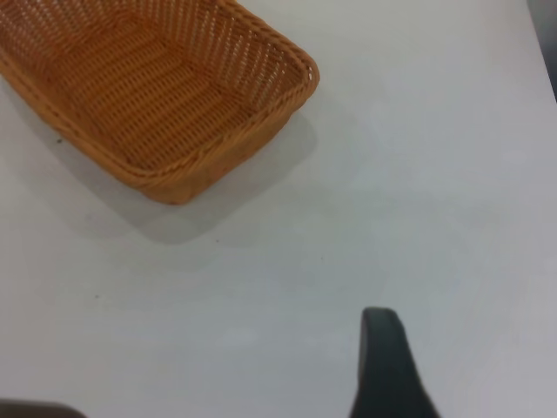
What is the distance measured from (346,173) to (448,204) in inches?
3.88

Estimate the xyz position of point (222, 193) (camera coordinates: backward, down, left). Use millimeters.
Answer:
(-493, -18, 48)

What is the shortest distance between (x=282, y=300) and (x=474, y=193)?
213mm

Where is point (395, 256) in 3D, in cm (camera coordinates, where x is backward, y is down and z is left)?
(-46.8, 3.8, -10.7)

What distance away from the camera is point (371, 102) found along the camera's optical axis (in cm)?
55.5

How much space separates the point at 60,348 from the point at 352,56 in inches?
16.28

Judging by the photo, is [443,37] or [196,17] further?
[443,37]

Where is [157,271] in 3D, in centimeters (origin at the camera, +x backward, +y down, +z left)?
(-45.3, 4.9, 9.9)

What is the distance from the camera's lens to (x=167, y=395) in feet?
1.325

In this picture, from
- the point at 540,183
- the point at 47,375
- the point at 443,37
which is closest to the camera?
the point at 47,375

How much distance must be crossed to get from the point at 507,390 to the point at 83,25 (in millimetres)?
531

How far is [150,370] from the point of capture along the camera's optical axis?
41.2cm

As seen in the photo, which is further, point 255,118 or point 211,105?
point 211,105

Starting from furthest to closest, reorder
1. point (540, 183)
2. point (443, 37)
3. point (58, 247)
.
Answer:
point (443, 37)
point (540, 183)
point (58, 247)

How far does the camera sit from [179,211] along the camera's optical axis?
0.483 metres

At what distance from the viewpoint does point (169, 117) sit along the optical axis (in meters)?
0.527

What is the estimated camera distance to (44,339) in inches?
16.59

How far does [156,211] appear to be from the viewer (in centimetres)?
48.2

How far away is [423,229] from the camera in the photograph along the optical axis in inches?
19.00

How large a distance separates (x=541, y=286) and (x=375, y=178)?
0.171 metres

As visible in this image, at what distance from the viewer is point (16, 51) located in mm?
520

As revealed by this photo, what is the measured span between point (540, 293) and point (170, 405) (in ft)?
1.047
